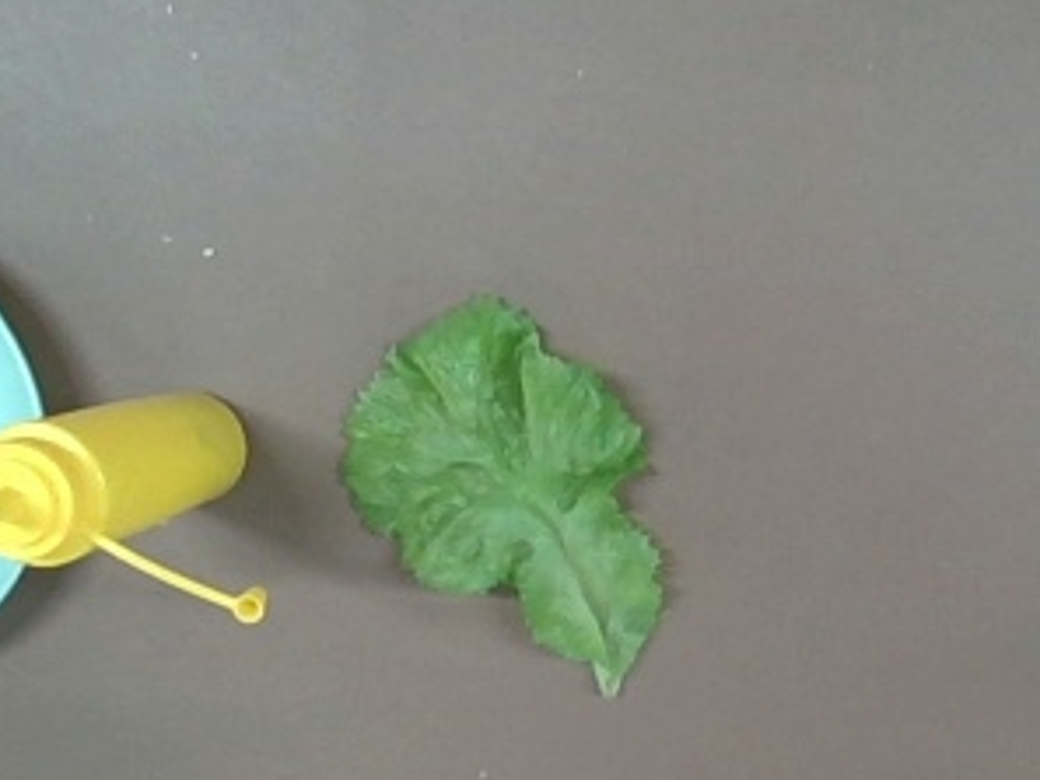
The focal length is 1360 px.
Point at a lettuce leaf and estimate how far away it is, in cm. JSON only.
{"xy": [516, 477], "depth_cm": 55.6}
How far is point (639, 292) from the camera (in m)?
0.551
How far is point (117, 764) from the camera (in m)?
0.603
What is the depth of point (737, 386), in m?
0.556
